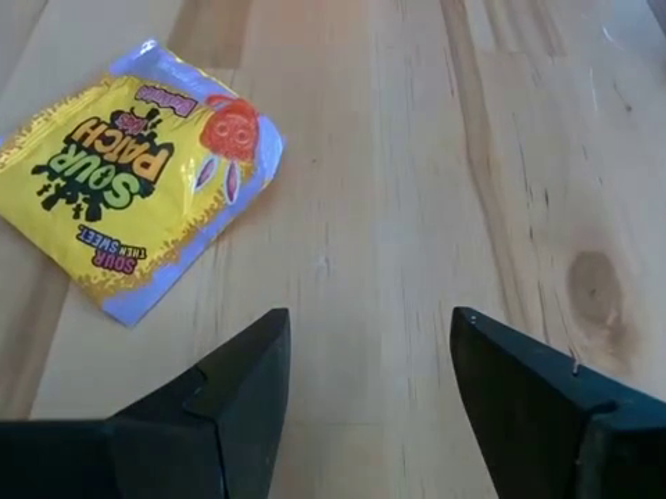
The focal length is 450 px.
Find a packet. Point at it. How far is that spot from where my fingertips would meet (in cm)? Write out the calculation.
Where the fingertips would meet: pixel (378, 327), depth ≈ 10.9 cm
Packet: pixel (129, 171), depth ≈ 12.8 cm
Forward = object depth - fingertip depth = 12.8 - 10.9 = 1.9 cm
Right of the fingertips ≈ -6.9 cm
Down from the fingertips ≈ -4.1 cm
Distance = sqrt(forward^2 + right^2 + down^2) = sqrt(1.9^2 + (-6.9)^2 + (-4.1)^2) = 8.2 cm
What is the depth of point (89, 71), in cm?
16.6
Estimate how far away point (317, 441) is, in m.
0.111
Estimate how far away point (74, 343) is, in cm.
11.8
